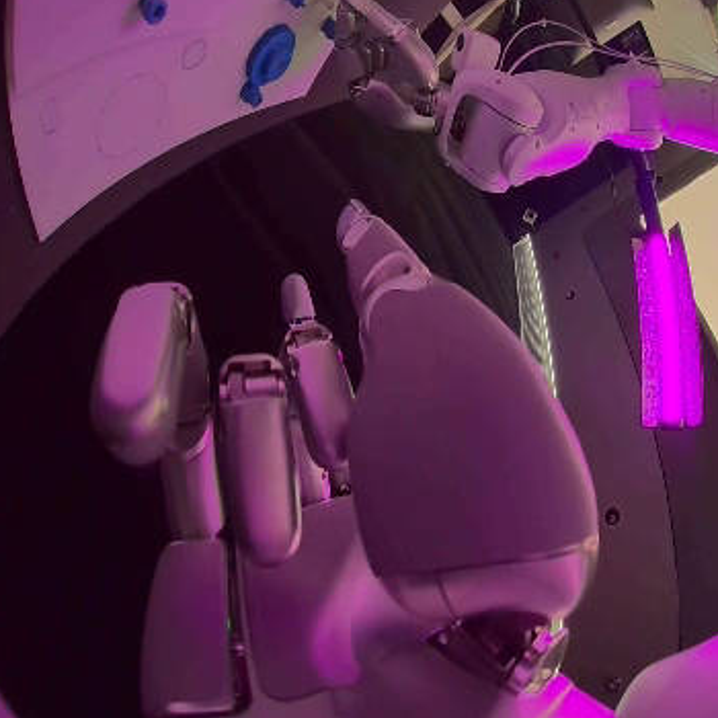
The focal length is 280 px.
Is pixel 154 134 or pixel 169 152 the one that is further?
pixel 169 152

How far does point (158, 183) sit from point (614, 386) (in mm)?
2002

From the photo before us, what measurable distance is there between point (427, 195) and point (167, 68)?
1424mm

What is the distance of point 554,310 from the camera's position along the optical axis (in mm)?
1859

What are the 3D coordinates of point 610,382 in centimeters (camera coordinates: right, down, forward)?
(149.5, 14.5, 124.5)

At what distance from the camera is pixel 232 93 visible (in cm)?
22.5

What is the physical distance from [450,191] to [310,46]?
1.708 metres

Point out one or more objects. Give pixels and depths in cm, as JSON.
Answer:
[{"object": "disc", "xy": [269, 54], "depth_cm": 20.3}]

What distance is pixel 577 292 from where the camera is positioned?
1.728 metres

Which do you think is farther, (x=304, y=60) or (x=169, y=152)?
(x=304, y=60)

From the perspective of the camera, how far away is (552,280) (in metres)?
2.022

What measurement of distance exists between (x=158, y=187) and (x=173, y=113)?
0.095 metres

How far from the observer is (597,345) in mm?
1406

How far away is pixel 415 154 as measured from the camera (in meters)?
1.422

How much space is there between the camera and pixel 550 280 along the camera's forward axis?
2.040 metres

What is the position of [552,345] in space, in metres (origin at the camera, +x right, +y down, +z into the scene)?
(1.423, -0.057, 1.741)

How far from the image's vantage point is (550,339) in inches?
70.34

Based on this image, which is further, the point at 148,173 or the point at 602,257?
the point at 602,257
